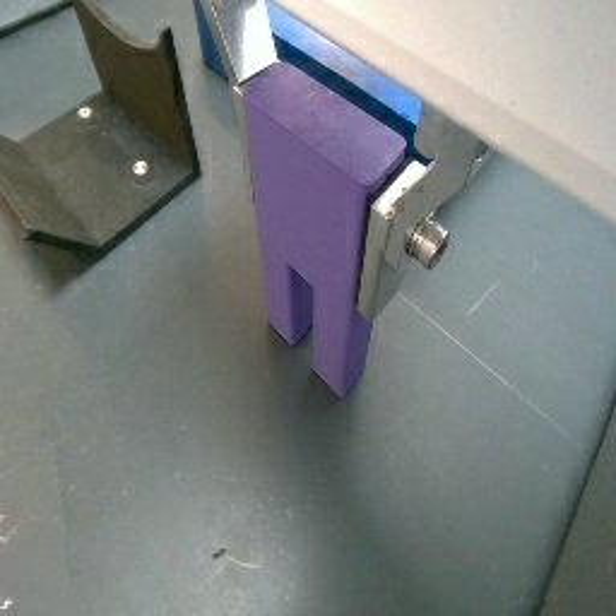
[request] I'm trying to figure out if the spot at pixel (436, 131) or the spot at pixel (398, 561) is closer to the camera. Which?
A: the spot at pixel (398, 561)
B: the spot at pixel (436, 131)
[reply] B
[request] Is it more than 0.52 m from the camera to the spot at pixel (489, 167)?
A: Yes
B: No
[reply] B
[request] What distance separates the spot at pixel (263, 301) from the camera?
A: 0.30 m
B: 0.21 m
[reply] B
